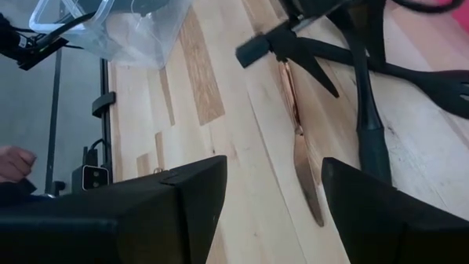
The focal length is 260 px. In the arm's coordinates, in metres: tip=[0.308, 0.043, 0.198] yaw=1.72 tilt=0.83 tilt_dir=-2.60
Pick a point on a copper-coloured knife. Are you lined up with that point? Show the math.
Copper-coloured knife: pixel (302, 151)
Spot straight below the gripper: (331, 205)
Gap right in the image: about -0.029 m
Gap up in the image: about 0.066 m
Image right, in the arm's axes = (cos(yaw), sin(yaw)) = (cos(1.72), sin(1.72)) = (-0.149, 0.989)
Image up, in the arm's axes = (-sin(yaw), cos(yaw)) = (-0.989, -0.149)
Move = gap right * image right + gap up * image up = -0.029 * (-0.149, 0.989) + 0.066 * (-0.989, -0.149) = (-0.061, -0.039) m
Target = tip + move = (0.308, 0.043) + (-0.061, -0.039) = (0.247, 0.004) m
Distance to move = sqrt((-0.061)^2 + (-0.039)^2) = 0.072 m
Lined up (within 0.02 m)? 0.072 >= 0.02, so no
